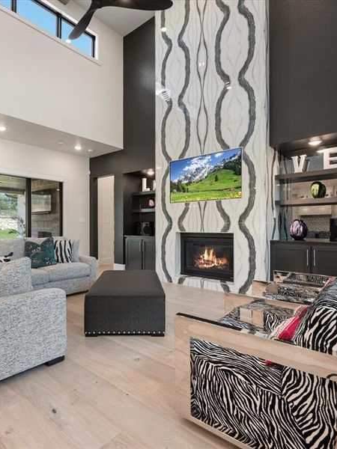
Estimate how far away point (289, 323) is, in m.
1.234
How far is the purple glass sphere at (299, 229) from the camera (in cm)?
382.2
